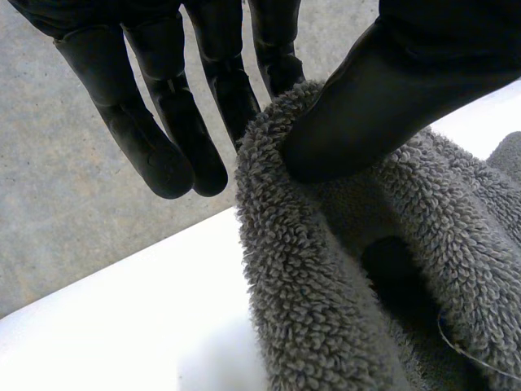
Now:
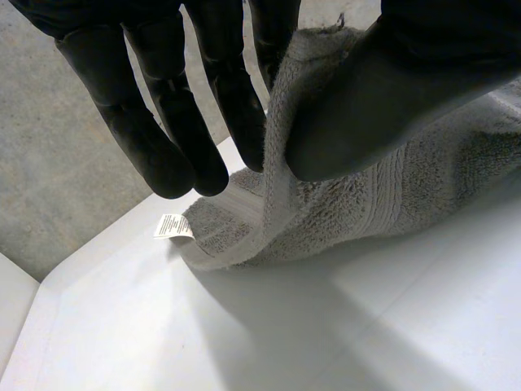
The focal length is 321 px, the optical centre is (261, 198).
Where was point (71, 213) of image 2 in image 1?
[36, 263]
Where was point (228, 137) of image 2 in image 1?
[221, 211]
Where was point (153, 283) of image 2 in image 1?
out of view
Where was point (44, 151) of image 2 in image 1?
[24, 196]
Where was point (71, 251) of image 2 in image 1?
[25, 303]
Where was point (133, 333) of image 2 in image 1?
out of view
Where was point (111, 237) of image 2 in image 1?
[67, 300]
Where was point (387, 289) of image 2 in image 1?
out of view
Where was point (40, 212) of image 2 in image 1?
[3, 256]
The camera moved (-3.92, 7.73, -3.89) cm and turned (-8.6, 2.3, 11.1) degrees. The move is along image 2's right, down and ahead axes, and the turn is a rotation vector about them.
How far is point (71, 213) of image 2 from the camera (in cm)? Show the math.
In image 1: (36, 263)
Lens distortion: small
Corrected for the turn = (36, 263) rotated by (8.6, -2.3, -11.1) degrees = (36, 258)
Shift in y = 258 - 213 = 45 px
Pixels from centre = 258 - 198 = 60 px
Depth = (focal length * move down - pixels from centre * move ahead) / shift = (321 * 7.73 - 60 * (-3.89)) / 45 = (2481.33 - (-233.4)) / 45 = 2714.73 / 45 = 60.3 cm
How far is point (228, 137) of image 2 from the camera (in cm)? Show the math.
In image 1: (221, 211)
Lens distortion: small
Corrected for the turn = (221, 211) rotated by (8.6, -2.3, -11.1) degrees = (206, 172)
Shift in y = 172 - 137 = 35 px
Pixels from centre = 172 - 198 = -26 px
Depth = (focal length * move down - pixels from centre * move ahead) / shift = (321 * 7.73 - (-26) * (-3.89)) / 35 = (2481.33 - 101.14) / 35 = 2380.19 / 35 = 68.0 cm
